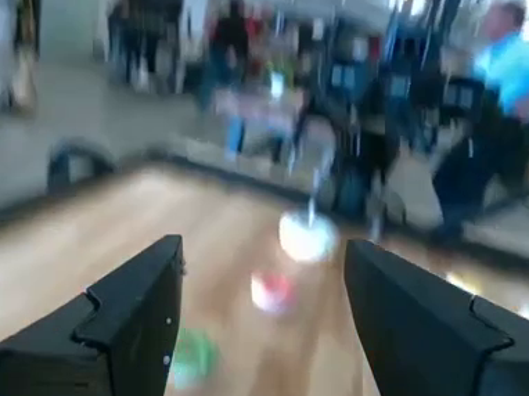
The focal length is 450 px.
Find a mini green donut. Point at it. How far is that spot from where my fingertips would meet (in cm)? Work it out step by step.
Where the fingertips would meet: pixel (274, 261), depth ≈ 11.0 cm
Mini green donut: pixel (194, 359), depth ≈ 34.5 cm
Forward = object depth - fingertip depth = 34.5 - 11.0 = 23.5 cm
Right of the fingertips ≈ -4.0 cm
Down from the fingertips ≈ 11.7 cm
Distance = √(forward² + right² + down²) = √(23.5² + (-4.0)² + 11.7²) = 26.6 cm
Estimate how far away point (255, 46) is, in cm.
372.7
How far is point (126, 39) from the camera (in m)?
4.566
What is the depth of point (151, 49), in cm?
451.2
